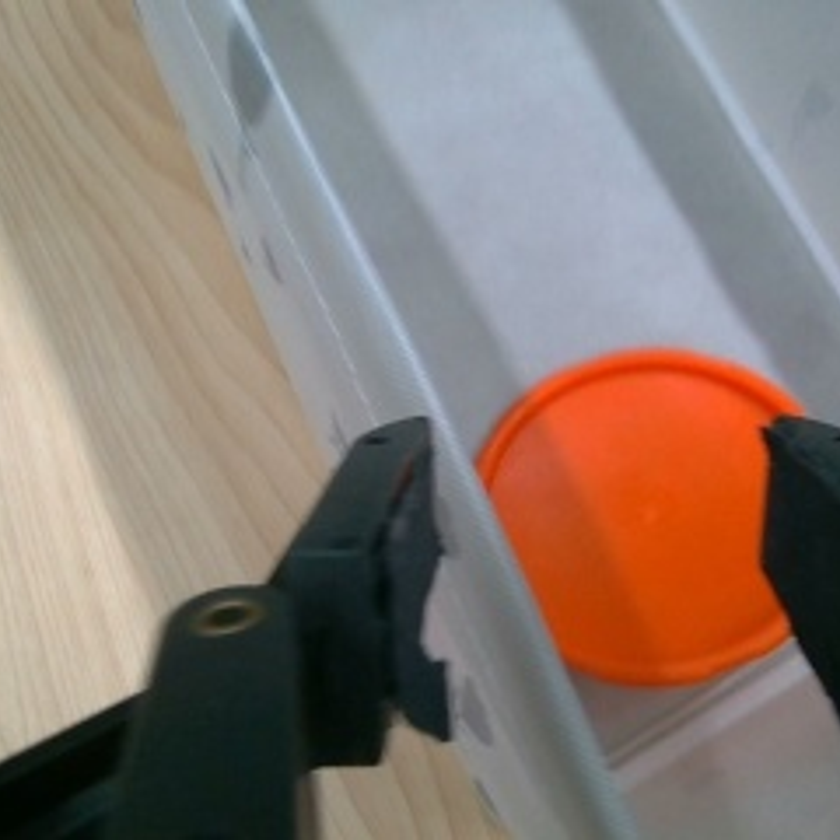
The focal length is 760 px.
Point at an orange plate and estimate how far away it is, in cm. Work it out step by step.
Pixel: (614, 519)
Edges: (628, 680), (644, 351)
Span in the image = √((644 - 628)² + (680 - 351)²) = 329 px
True span ≈ 13.9 cm
Distance from the camera = focal length · true span / span in the image = 760 · 13.9 / 329 = 32.1 cm
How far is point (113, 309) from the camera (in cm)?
31.8
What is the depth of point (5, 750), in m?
0.266
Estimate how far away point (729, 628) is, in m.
0.316
